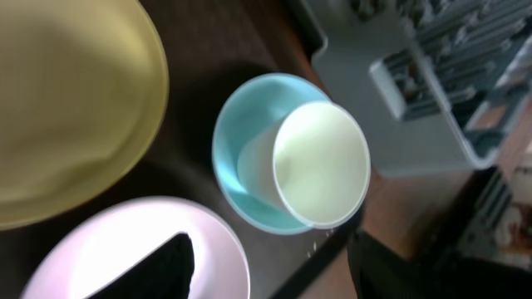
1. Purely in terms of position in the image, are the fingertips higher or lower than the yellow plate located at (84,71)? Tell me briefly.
The fingertips are lower in the image.
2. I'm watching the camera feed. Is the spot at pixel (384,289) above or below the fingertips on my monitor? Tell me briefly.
In the image, the spot at pixel (384,289) is below the fingertips.
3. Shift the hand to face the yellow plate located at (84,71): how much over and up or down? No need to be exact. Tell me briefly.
Just 13 cm left and 4 cm up.
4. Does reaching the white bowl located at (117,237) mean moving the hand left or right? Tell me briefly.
Left, as far as I can tell.
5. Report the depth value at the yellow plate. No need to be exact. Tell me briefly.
About 19 cm.
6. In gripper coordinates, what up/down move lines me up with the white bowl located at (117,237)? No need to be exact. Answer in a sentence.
It's 6 cm down in the gripper's frame.
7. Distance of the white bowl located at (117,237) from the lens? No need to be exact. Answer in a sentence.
Its depth is about 17 cm.
